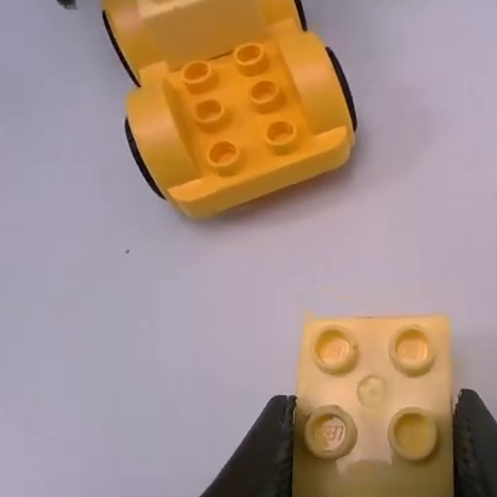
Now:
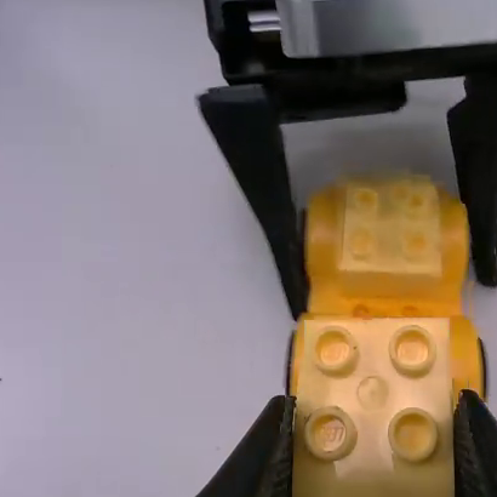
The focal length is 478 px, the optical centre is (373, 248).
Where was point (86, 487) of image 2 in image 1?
out of view
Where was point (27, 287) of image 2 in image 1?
out of view
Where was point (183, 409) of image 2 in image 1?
[84, 232]
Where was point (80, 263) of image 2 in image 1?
out of view
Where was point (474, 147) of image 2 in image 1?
moved
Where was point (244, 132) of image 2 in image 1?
moved
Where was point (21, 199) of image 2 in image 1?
out of view
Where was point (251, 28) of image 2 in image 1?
out of view
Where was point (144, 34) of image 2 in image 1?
out of view
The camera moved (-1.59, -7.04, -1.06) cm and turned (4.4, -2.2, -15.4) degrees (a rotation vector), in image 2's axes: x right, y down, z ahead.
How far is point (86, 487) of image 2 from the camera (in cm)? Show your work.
In image 1: out of view, so can't triangulate
Estimated depth ≈ 14.7 cm
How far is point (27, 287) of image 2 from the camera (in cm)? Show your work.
In image 1: out of view, so can't triangulate
Estimated depth ≈ 18.0 cm
